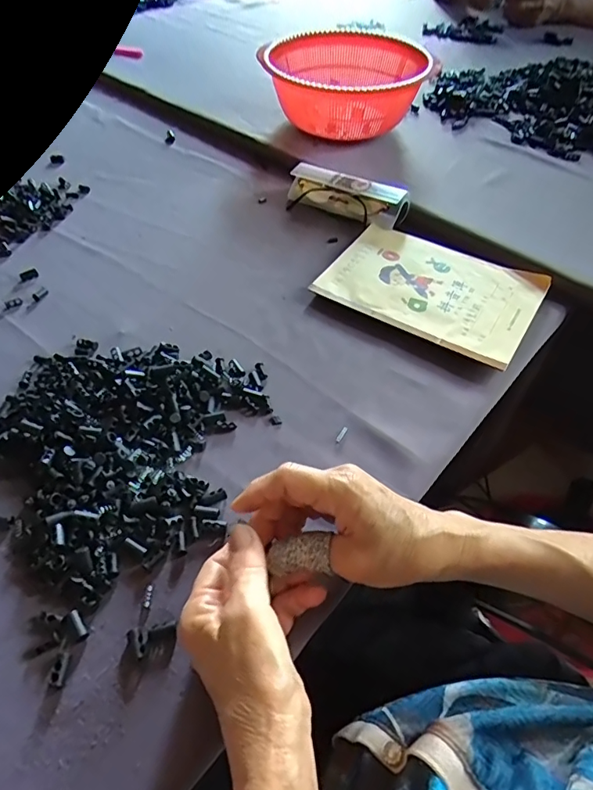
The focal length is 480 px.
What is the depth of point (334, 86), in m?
0.65
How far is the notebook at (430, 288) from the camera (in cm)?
50.0
